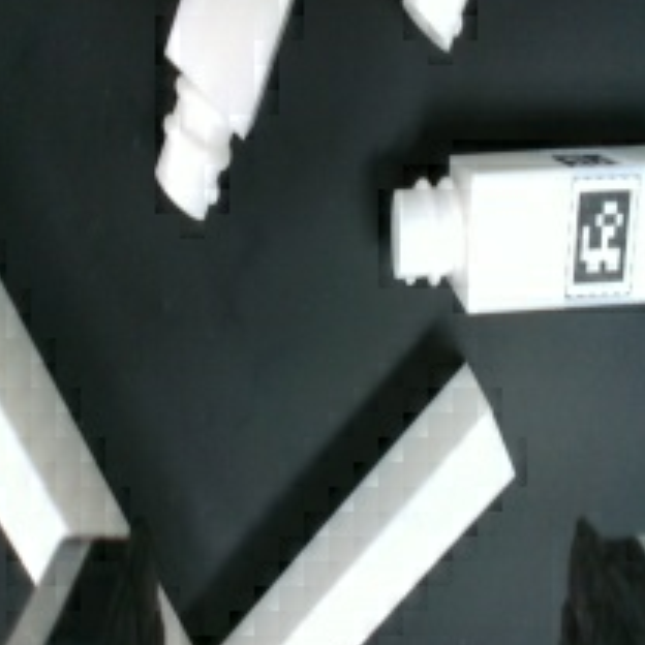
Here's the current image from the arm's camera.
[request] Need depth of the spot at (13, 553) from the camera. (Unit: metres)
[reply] 0.229 m
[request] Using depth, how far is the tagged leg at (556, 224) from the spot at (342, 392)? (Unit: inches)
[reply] 3.8 in
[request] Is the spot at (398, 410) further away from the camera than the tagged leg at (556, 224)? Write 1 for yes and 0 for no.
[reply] 1
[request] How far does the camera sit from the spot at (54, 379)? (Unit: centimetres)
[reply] 21.5 cm
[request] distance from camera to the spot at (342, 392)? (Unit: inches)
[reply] 8.7 in
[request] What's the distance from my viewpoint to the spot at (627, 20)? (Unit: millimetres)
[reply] 199 mm
